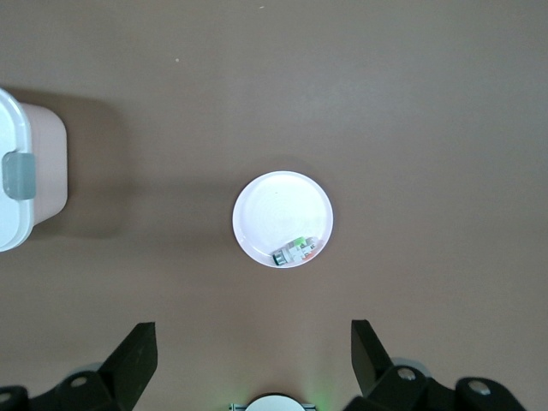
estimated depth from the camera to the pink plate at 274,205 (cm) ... 62.1
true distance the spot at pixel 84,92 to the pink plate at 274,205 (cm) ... 39.2
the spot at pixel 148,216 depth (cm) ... 62.7
